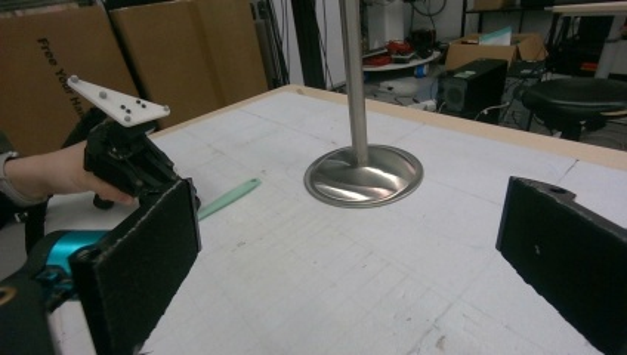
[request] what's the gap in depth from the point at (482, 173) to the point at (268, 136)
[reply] 189 mm
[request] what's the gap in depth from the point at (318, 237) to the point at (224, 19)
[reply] 1599 mm
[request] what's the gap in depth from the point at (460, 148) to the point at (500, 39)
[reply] 2074 mm
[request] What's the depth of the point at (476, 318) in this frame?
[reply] 220 mm
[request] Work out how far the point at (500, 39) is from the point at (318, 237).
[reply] 2862 mm
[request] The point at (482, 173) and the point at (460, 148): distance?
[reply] 67 mm
